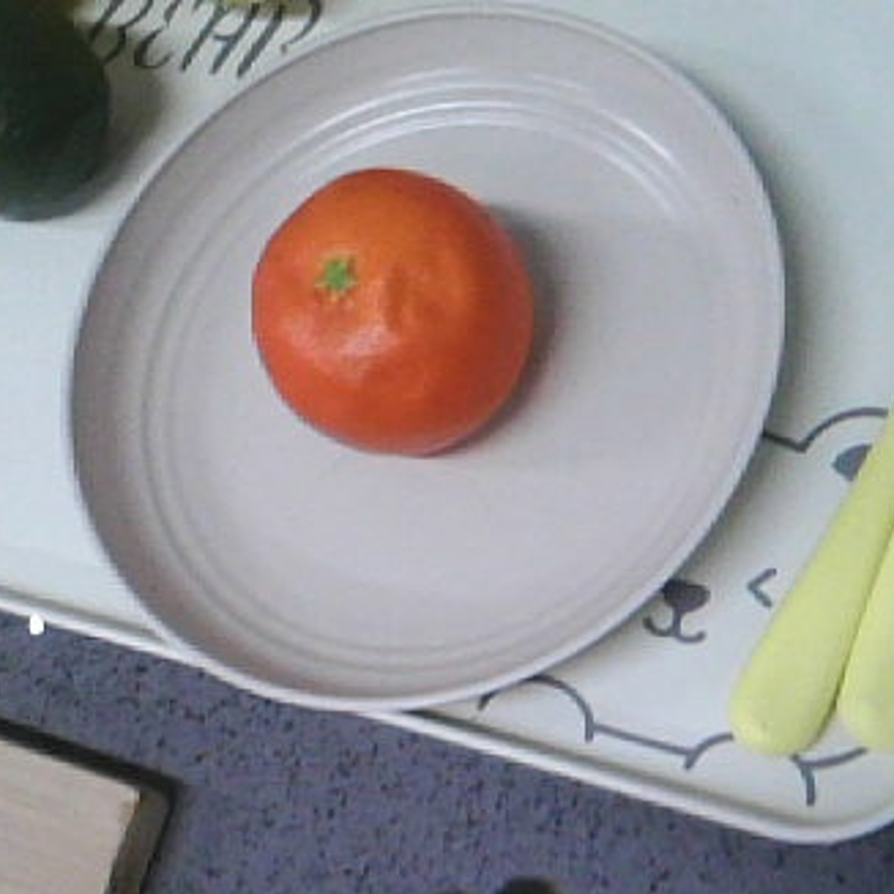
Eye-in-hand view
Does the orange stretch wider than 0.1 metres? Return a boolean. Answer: false
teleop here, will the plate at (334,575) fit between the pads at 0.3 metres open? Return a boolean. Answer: true
